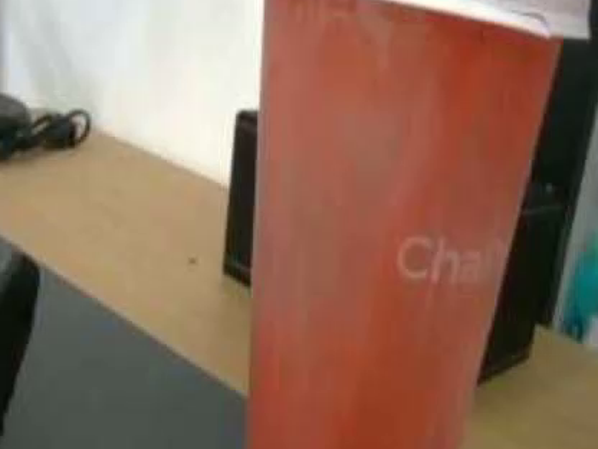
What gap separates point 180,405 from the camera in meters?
0.374

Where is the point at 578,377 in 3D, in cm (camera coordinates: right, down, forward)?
(19.4, 8.0, 48.3)

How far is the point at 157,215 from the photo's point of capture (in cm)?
62.9

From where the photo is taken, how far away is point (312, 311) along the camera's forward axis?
0.595ft

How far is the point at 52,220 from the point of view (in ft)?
1.914

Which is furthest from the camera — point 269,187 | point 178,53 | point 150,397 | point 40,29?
point 40,29

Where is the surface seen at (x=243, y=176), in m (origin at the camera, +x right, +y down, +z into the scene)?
(-0.041, -0.026, 0.520)

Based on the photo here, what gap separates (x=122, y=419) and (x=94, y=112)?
59.5 cm

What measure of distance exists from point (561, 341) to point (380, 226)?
1.344 ft

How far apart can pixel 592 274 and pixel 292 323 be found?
0.706 m

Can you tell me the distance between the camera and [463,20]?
0.156m

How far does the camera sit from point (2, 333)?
107 mm

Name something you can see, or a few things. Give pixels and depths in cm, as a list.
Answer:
- cup (390,366): 17.7 cm

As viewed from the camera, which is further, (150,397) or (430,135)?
(150,397)

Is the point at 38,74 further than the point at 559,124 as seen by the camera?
Yes

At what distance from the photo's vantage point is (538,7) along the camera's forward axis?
0.158 meters

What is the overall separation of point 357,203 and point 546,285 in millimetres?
352

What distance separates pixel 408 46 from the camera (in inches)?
6.27
